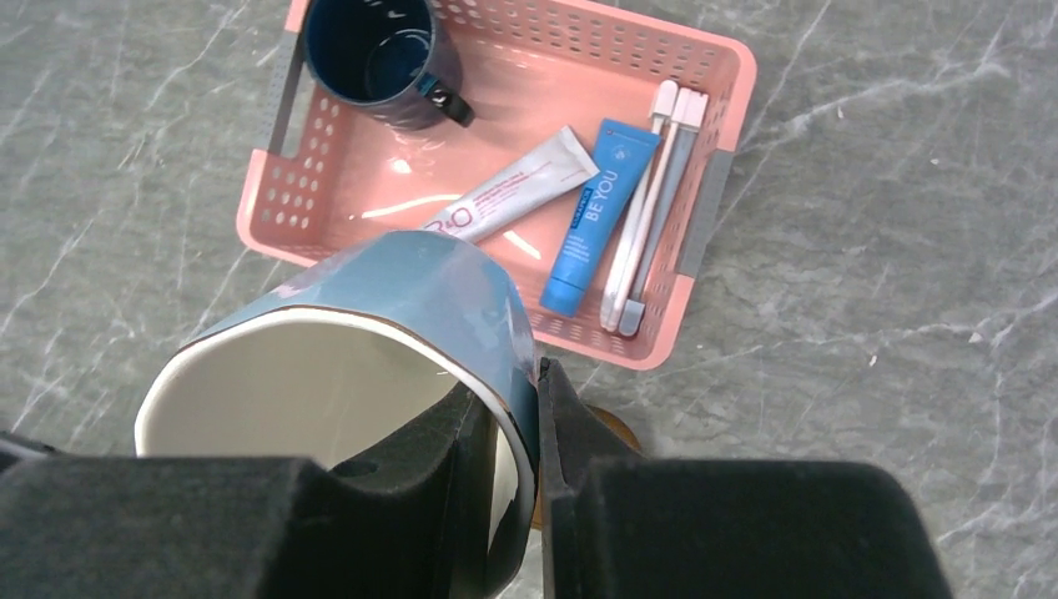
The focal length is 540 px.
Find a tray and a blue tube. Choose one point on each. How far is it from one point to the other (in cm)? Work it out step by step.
Tray: at (567, 59), depth ~ 41.2 cm
Blue tube: at (626, 144), depth ~ 40.1 cm
Gap in the image plane ~ 8.1 cm
Depth gap = 41.2 - 40.1 = 1.1 cm
Distance = sqrt(gap in the image plane**2 + depth gap**2) = sqrt(8.1**2 + 1.1**2) = 8.2 cm
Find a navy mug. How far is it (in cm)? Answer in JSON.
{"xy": [379, 50], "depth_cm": 41.6}
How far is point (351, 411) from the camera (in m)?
0.160
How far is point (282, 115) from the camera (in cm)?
35.8
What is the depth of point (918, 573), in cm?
2.9
